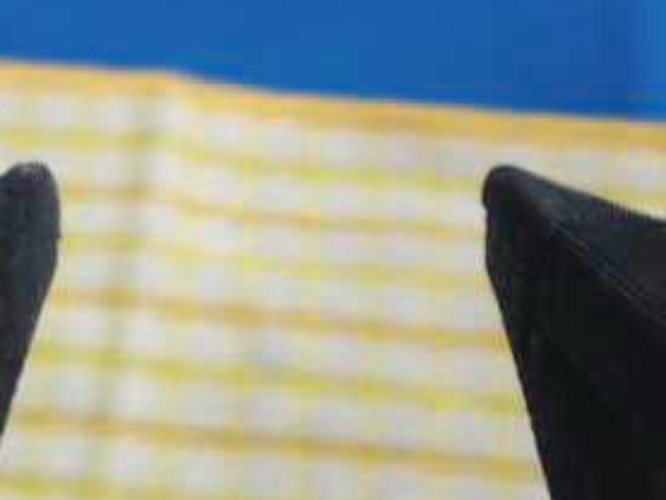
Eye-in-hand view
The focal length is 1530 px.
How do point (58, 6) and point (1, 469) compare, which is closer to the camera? point (1, 469)
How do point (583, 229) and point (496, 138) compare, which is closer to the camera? point (583, 229)
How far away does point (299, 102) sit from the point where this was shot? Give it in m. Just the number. 0.332
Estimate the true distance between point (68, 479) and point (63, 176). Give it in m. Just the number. 0.066
